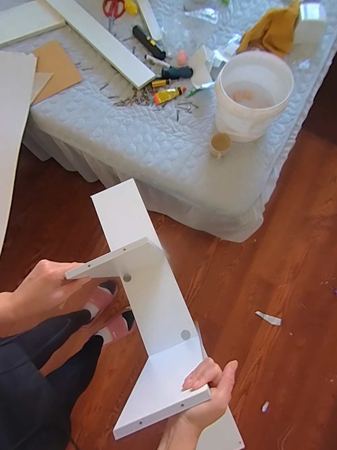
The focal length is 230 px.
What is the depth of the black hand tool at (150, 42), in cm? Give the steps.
Opposite edges: (132, 27), (164, 59)
Physical size across the view ≈ 16.0 cm
Size in the image = sqrt((164 - 132)^2 + (59 - 27)^2) = 45 px
Depth = focal length * physical size / size in the image = 230 * 16.0 / 45 = 81.8 cm
